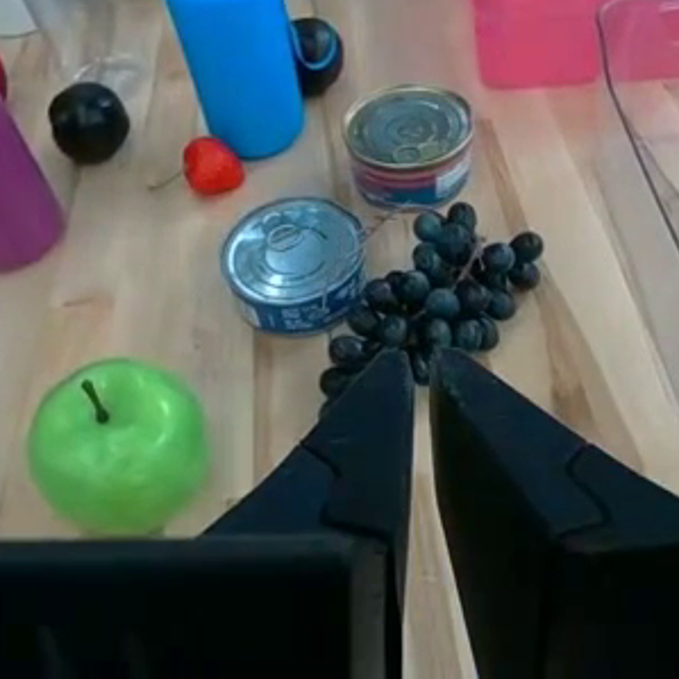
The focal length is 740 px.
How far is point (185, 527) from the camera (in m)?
0.36
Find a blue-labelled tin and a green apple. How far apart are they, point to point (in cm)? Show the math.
Blue-labelled tin: pixel (291, 255), depth ≈ 43.0 cm
Green apple: pixel (116, 439), depth ≈ 32.1 cm
Offset across the image ≈ 10.5 cm
Depth offset = 43.0 - 32.1 = 10.9 cm
Straight-line distance = √(offset across the image² + depth offset²) = √(10.5² + 10.9²) = 15.1 cm
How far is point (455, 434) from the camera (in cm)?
8.7
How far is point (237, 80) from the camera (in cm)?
48.7
